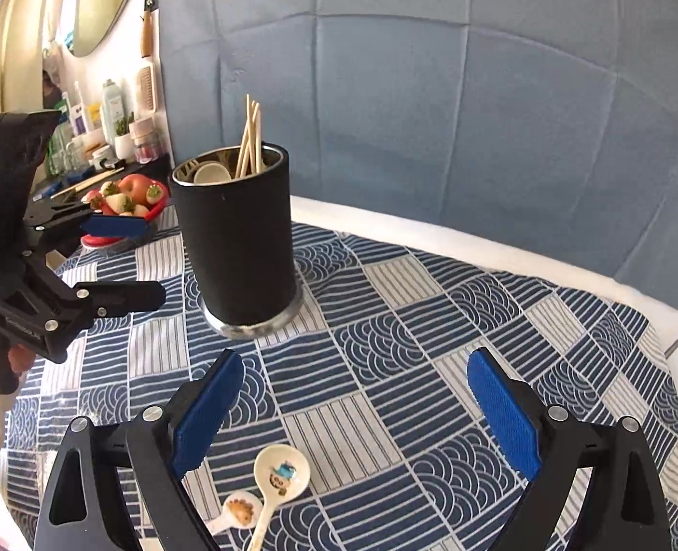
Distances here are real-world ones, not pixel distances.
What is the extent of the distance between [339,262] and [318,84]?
263mm

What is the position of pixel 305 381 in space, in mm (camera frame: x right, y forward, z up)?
(-31, 255, -95)

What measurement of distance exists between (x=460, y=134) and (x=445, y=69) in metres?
0.093

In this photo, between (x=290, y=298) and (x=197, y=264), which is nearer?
(x=197, y=264)

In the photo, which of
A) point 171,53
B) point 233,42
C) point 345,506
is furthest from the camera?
point 171,53

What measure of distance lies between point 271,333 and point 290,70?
0.373m

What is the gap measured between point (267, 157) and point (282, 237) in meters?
0.083

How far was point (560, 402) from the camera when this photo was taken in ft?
0.720

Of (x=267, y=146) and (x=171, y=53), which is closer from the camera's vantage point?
(x=267, y=146)

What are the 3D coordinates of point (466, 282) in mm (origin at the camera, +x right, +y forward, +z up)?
(160, 348, -10)

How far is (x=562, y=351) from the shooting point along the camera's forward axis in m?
0.268

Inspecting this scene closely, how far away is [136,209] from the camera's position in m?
0.365

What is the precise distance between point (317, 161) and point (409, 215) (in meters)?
0.172

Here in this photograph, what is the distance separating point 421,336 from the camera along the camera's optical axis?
0.967 ft

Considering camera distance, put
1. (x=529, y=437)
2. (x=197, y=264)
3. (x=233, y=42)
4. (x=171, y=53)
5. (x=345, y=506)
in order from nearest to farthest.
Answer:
(x=529, y=437), (x=345, y=506), (x=197, y=264), (x=233, y=42), (x=171, y=53)

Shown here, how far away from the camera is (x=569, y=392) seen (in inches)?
8.96

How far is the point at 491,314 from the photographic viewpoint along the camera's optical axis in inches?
12.45

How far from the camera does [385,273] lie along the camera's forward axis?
369mm

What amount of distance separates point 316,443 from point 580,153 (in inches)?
18.12

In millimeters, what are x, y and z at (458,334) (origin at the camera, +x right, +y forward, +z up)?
(128, 297, -64)

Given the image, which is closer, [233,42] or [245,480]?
[245,480]

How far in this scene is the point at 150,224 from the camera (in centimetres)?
38.2

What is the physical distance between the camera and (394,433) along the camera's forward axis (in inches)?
8.53
